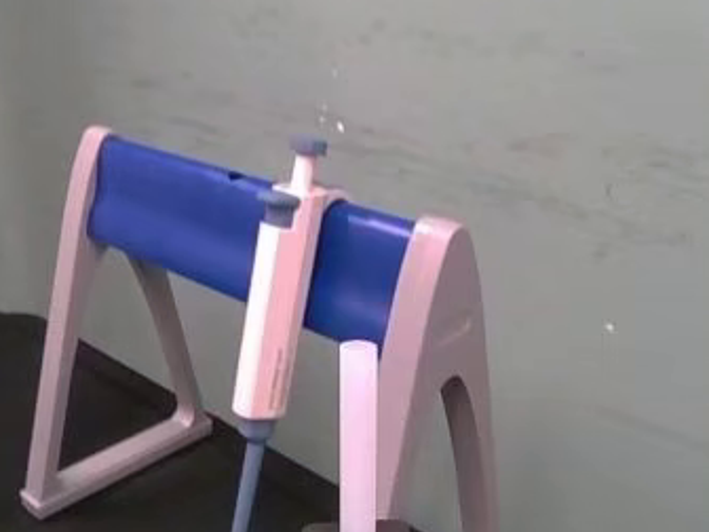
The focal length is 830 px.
true distance the spot at (x=701, y=383) to the spot at (x=142, y=26):
77.0 centimetres
more distant of the spot at (x=142, y=26) / the spot at (x=575, y=446):
the spot at (x=142, y=26)
straight-line distance the spot at (x=174, y=64) to the spot at (x=212, y=3):
10.9 centimetres
camera depth of the spot at (x=256, y=41):
93.0 centimetres
the spot at (x=212, y=3) depth from viewpoint:
95.7 centimetres
camera range to the spot at (x=701, y=383):
72.2 centimetres
the spot at (x=72, y=435) depth estimate:
69.3 centimetres
the spot at (x=174, y=64) depth:
103.0 centimetres
